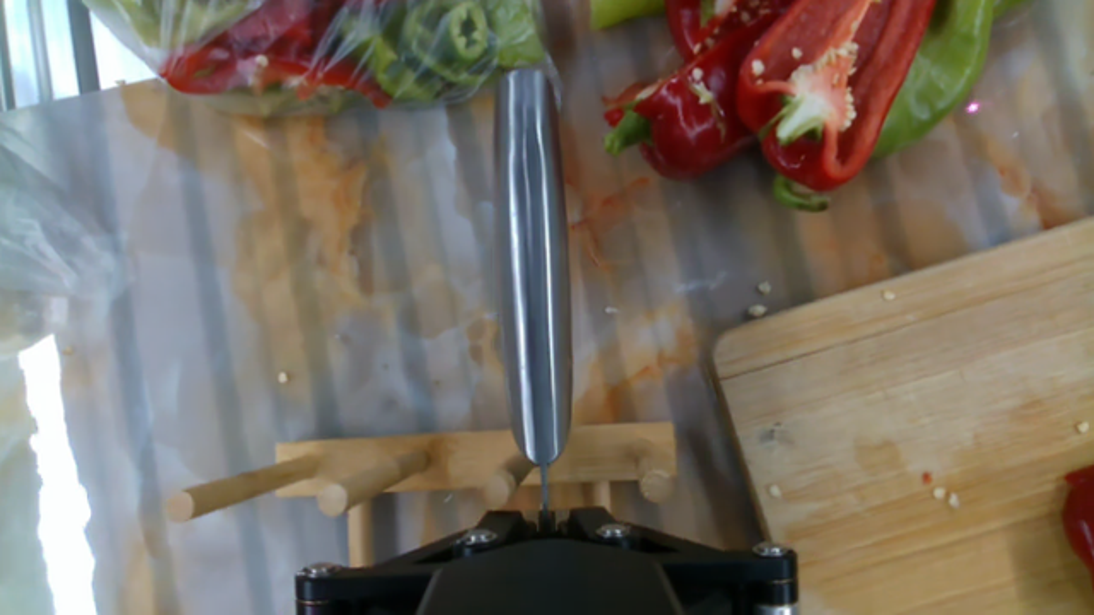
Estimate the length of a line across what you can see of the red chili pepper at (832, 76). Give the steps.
Physical span ≈ 5.1 cm
Edges: (759, 44), (891, 103)
Apparent span = √((891 - 759)² + (103 - 44)²) = 145 px
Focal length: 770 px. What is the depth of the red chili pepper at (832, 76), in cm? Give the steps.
Depth = focal length × physical span / apparent span = 770 × 5.1 / 145 = 27.1 cm
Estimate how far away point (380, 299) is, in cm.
32.6
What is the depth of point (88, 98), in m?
0.346
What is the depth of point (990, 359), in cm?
28.7
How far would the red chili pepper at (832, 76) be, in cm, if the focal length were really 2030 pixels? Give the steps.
Depth = focal length × physical span / apparent span = 2030 × 5.1 / 145 = 71.4 cm
